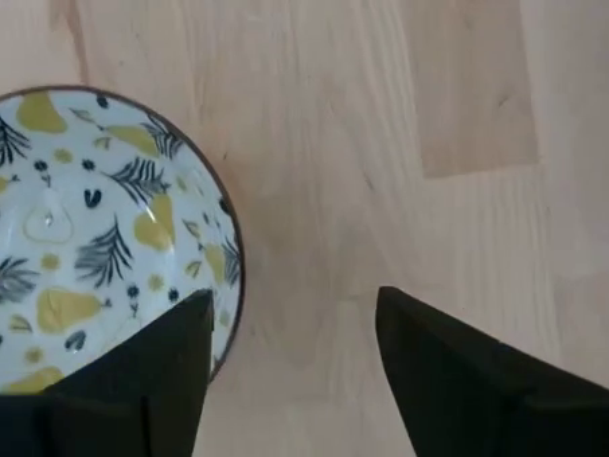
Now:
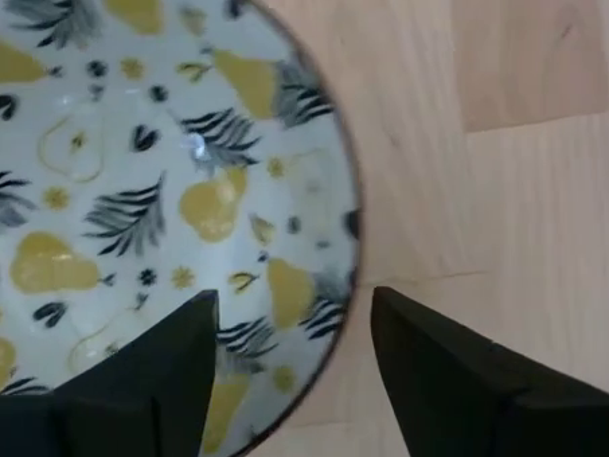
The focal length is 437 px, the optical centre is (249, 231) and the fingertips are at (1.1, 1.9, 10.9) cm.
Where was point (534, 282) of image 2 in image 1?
[480, 293]
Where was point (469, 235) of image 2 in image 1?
[430, 256]
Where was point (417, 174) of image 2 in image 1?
[388, 209]
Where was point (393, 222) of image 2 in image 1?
[372, 245]
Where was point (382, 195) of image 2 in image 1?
[361, 224]
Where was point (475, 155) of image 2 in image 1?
[432, 195]
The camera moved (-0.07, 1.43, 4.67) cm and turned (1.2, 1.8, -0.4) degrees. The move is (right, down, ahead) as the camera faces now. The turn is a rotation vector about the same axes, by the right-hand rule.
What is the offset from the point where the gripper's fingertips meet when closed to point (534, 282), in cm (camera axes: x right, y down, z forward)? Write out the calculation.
Same point in image 1: (480, 293)
Lens distortion: small
Corrected for the turn = (480, 293) rotated by (-1.2, -1.8, 0.4) degrees = (463, 303)
Parallax in x = 463 − 534 = -71 px
Pixels from centre = 463 − 249 = 214 px
Depth = (focal length × move right − pixels from centre × move ahead) ÷ parallax = (437 × (-0.07) − 214 × 4.67) ÷ (-71) = (-30.59 − 999.38) ÷ (-71) = -1029.97 ÷ (-71) = 14.5 cm
Right of the camera = (x − centre x) × depth ÷ focal length = (534 − 249) × 14.5 ÷ 437 = 9.5 cm
Down from the camera = (y − centre y) × depth ÷ focal length = (282 − 231) × 14.5 ÷ 437 = 1.7 cm
Offset = (right, down, depth) − fingertips = (9.5, 1.7, 14.5) − (1.1, 1.9, 10.9) = (8.4, -0.2, 3.6) cm
Between the fingers? no
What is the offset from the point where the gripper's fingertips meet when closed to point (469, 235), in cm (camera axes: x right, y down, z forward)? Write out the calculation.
Same point in image 1: (430, 256)
Lens distortion: small
Corrected for the turn = (430, 256) rotated by (-1.2, -1.8, 0.4) degrees = (414, 266)
Parallax in x = 414 − 469 = -55 px
Pixels from centre = 414 − 249 = 165 px
Depth = (focal length × move right − pixels from centre × move ahead) ÷ parallax = (437 × (-0.07) − 165 × 4.67) ÷ (-55) = (-30.59 − 770.55) ÷ (-55) = -801.14 ÷ (-55) = 14.6 cm
Right of the camera = (x − centre x) × depth ÷ focal length = (469 − 249) × 14.6 ÷ 437 = 7.4 cm
Down from the camera = (y − centre y) × depth ÷ focal length = (235 − 231) × 14.6 ÷ 437 = 0.1 cm
Offset = (right, down, depth) − fingertips = (7.4, 0.1, 14.6) − (1.1, 1.9, 10.9) = (6.3, -1.8, 3.7) cm
Between the fingers? no
